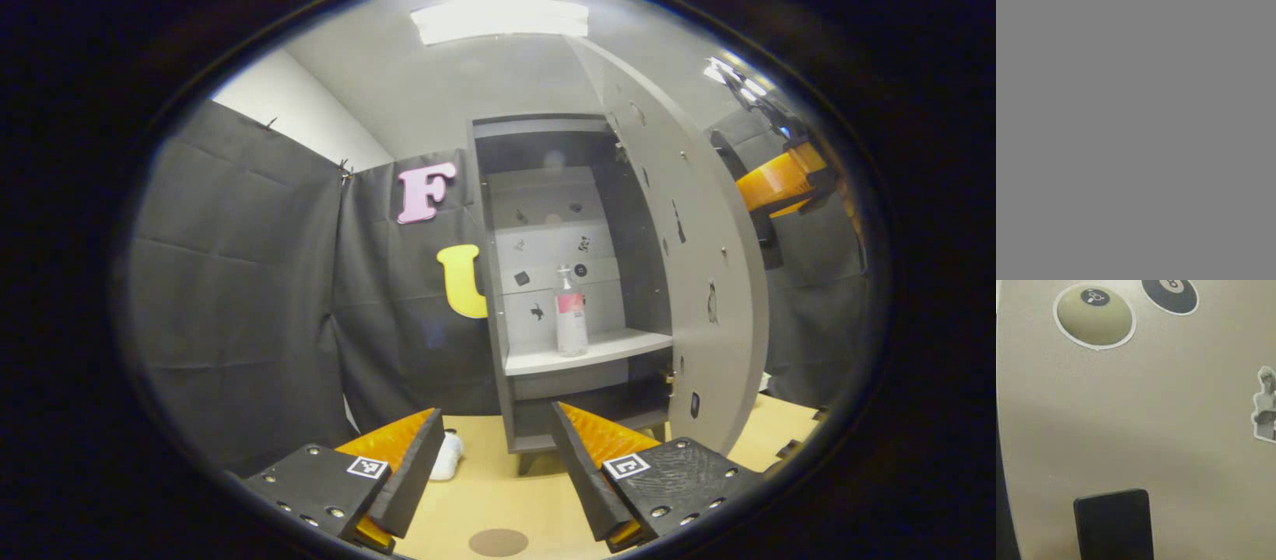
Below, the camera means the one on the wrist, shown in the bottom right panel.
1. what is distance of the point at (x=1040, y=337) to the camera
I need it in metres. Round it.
The depth is 0.14 m.
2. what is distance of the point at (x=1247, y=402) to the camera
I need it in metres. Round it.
The depth is 0.21 m.
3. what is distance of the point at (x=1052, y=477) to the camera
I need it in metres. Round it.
The depth is 0.13 m.
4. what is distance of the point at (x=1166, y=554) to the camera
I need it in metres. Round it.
The depth is 0.15 m.
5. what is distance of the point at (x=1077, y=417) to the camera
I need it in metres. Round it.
The depth is 0.15 m.
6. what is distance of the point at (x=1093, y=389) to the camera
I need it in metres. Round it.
The depth is 0.15 m.
